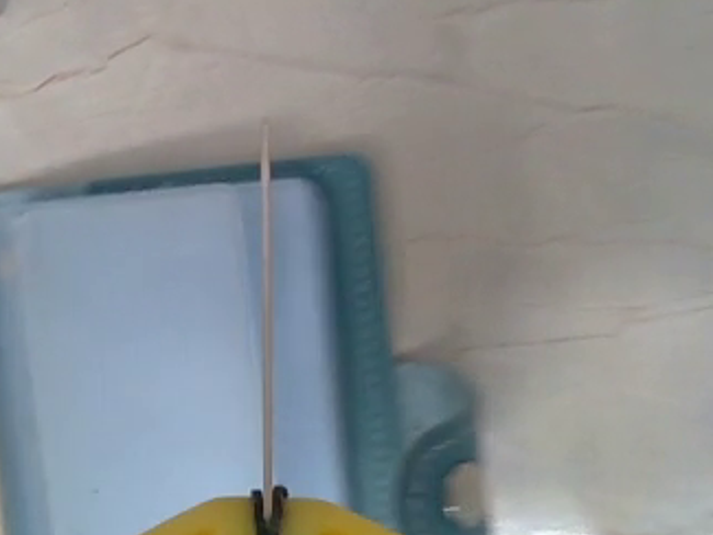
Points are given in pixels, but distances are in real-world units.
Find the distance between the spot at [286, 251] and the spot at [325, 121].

approximately 2.7 cm

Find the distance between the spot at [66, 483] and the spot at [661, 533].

approximately 11.9 cm

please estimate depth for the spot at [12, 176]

approximately 17.8 cm

